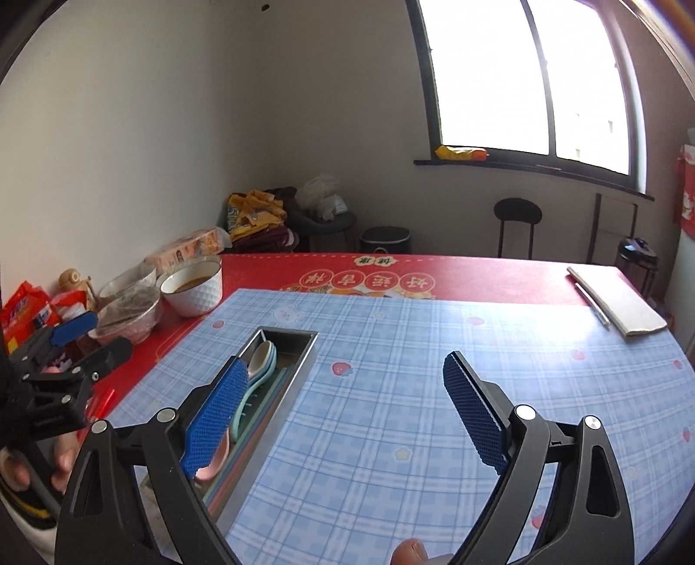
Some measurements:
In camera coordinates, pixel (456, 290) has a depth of 47.8 cm.
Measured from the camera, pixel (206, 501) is 17.7 cm away.
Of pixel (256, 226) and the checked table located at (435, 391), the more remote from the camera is pixel (256, 226).
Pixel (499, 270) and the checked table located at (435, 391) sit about 37.3 cm from each other.
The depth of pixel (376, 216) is 133.0 cm.
